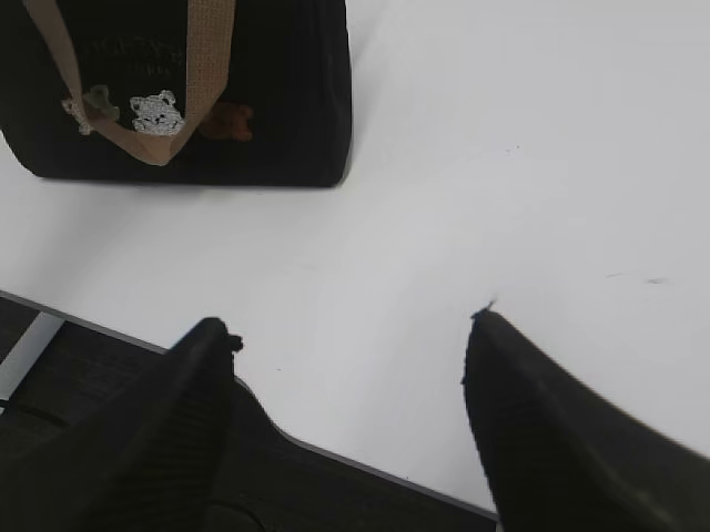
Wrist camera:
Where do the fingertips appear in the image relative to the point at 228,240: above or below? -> below
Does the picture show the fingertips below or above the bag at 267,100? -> below
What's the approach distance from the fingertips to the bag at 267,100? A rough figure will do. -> 0.27 m
